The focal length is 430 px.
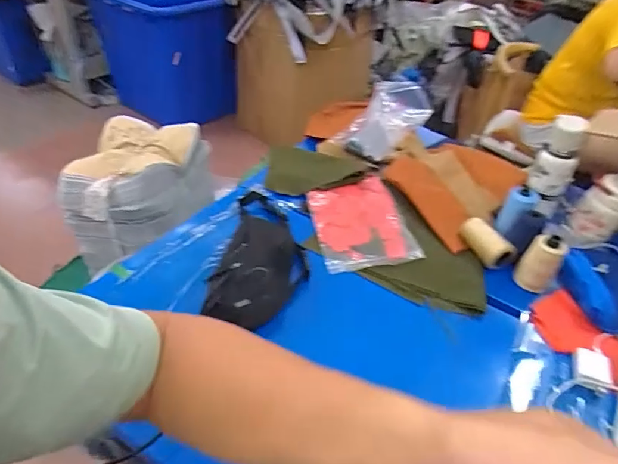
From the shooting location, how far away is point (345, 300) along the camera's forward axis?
832mm

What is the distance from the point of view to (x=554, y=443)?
0.582ft

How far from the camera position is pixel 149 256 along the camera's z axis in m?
0.847

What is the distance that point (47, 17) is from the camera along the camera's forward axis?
2.174m

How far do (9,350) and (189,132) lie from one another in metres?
0.944

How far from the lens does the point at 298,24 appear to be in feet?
5.587

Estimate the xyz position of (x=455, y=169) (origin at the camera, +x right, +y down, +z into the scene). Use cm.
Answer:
(37.5, -15.9, 110.3)

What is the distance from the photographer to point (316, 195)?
100.7cm

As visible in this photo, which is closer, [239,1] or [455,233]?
[455,233]

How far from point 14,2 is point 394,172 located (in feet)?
7.491

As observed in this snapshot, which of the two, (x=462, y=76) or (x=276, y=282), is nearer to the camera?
(x=276, y=282)

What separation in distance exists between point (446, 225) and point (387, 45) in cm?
191.1

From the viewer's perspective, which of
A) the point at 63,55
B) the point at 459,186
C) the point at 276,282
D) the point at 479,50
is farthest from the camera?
the point at 63,55

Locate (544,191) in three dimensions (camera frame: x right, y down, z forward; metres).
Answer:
(0.547, -0.093, 1.001)

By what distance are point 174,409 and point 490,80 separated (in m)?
2.125

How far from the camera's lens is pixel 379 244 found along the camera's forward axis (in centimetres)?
89.4

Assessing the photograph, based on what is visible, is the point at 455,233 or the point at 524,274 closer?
the point at 524,274

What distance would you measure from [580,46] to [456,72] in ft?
2.838

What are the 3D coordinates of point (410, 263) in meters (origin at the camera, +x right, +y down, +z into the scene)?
(0.206, 0.064, 0.873)

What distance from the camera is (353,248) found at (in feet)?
2.929

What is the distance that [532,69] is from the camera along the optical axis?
6.490ft

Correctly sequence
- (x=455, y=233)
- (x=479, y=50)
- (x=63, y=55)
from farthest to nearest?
1. (x=63, y=55)
2. (x=479, y=50)
3. (x=455, y=233)

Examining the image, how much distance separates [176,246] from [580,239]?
0.904 meters
